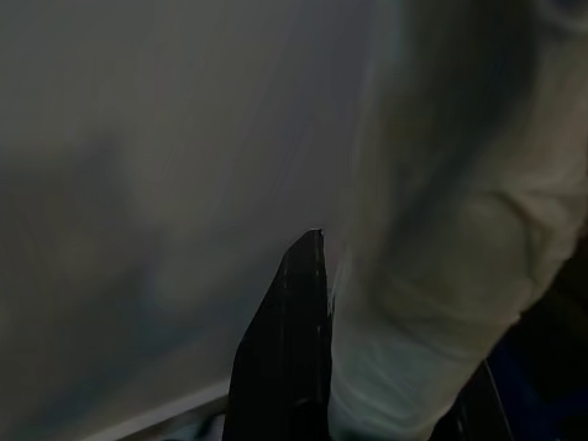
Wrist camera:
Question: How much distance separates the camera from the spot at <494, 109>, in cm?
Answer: 4.9

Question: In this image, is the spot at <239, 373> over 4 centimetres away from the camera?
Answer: yes

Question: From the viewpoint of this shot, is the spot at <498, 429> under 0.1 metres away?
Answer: yes

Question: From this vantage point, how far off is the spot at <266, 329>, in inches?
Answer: 3.0

